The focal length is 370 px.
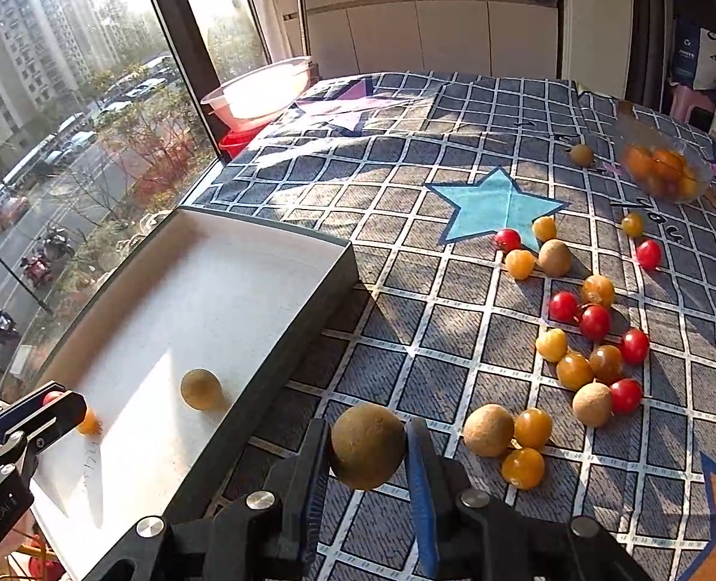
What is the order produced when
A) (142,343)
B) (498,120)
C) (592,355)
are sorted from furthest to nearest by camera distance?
(498,120) → (142,343) → (592,355)

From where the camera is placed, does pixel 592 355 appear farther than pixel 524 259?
No

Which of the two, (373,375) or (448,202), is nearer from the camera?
(373,375)

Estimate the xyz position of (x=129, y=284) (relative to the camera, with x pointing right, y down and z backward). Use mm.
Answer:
(-217, -12, -304)

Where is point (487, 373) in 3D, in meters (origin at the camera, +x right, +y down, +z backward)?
(0.077, 0.048, -0.206)

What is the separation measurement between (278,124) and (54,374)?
0.45 metres

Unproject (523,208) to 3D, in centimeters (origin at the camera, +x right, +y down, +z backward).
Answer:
(14.4, -7.6, -29.8)

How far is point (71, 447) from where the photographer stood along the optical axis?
0.21 metres

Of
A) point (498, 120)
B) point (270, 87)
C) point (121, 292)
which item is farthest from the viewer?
point (270, 87)

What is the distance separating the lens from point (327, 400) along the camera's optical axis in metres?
0.21

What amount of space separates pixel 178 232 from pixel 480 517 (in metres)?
0.36

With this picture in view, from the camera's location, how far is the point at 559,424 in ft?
0.58

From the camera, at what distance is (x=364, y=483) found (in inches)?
4.03

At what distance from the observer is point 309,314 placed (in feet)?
0.74

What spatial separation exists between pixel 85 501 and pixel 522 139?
53.2 cm

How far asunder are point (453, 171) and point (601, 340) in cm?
22.1

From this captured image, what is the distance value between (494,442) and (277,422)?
12.6 cm

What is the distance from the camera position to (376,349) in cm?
23.1

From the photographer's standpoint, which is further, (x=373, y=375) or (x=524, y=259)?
(x=524, y=259)

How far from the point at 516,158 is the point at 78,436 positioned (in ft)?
1.61

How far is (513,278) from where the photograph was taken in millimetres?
249

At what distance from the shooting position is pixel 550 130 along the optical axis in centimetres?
39.3

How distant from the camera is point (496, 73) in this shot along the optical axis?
130.9 centimetres
